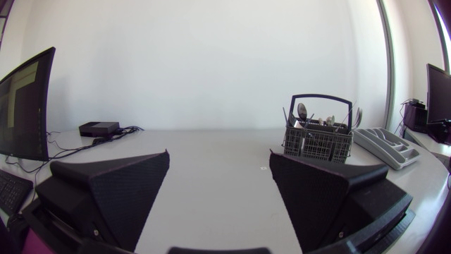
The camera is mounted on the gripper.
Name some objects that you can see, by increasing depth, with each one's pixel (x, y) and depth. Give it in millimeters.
1. black cutlery basket: [309, 138]; 426 mm
2. metal spoon: [301, 110]; 577 mm

